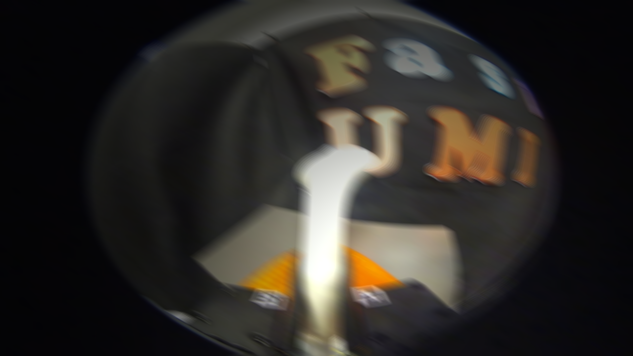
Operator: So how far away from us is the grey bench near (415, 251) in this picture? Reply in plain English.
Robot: Roughly 24.3 centimeters from the viewpoint.
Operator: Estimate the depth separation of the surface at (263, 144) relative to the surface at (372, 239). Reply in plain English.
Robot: Roughly 40.9 centimeters.
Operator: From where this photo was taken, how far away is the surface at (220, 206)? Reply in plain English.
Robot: Estimated at 56.5 centimeters.
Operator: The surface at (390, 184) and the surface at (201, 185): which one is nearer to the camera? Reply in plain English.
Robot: Pretty sure it's the surface at (201, 185).
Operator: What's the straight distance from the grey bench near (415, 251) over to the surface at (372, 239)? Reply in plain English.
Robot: Just about 9.8 centimeters.
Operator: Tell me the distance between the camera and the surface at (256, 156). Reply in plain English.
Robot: About 68.9 centimeters from the camera.
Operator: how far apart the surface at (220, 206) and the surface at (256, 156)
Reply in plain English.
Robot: Just about 29.9 centimeters.
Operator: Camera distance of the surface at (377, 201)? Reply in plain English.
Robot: Maybe 70.8 centimeters.
